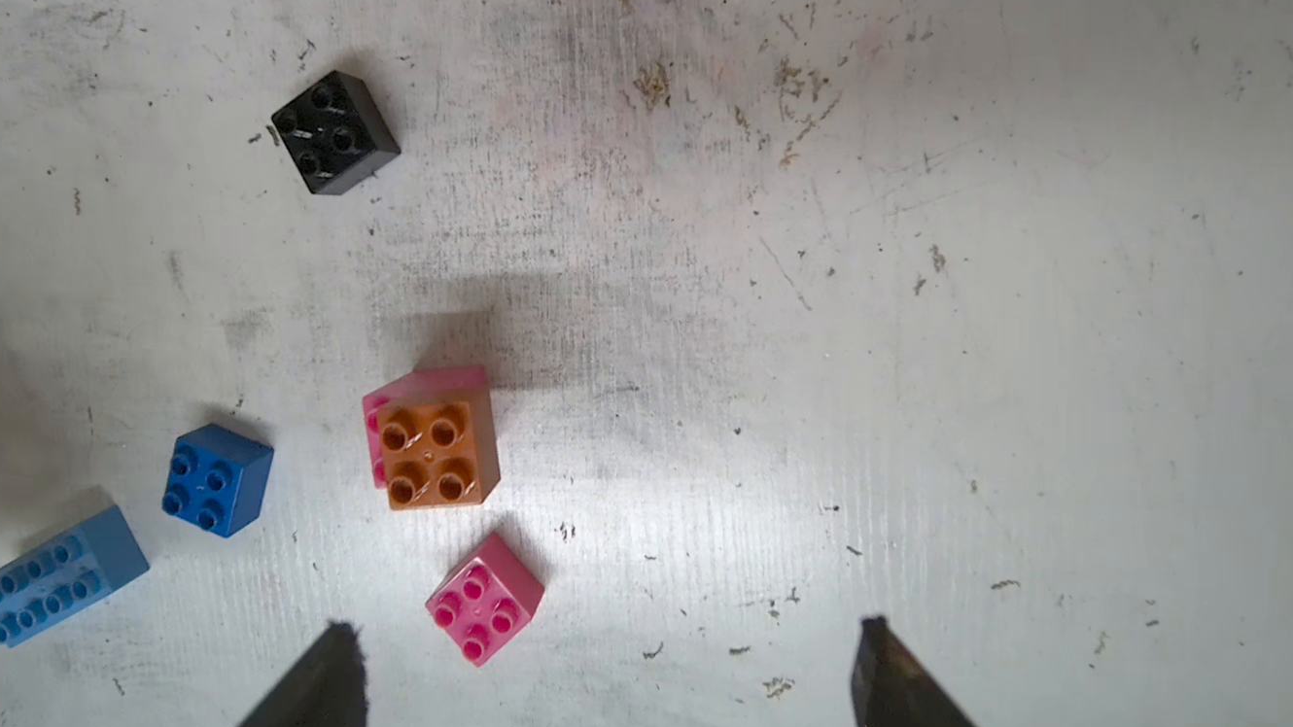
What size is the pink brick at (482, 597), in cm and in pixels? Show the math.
Actual size ≈ 3.2 cm
Endpoints: (456, 570), (518, 633)
Size in pixels = sqrt((518 - 456)^2 + (633 - 570)^2) = 88 px
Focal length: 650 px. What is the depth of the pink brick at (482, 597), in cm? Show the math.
Depth = focal length * actual size / size in pixels = 650 * 3.2 / 88 = 23.6 cm
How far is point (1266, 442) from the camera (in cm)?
22.6
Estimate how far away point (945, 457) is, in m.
0.240
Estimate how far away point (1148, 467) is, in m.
0.231
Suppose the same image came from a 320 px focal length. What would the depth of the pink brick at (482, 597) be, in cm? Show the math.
Depth = focal length * actual size / size in pixels = 320 * 3.2 / 88 = 11.6 cm
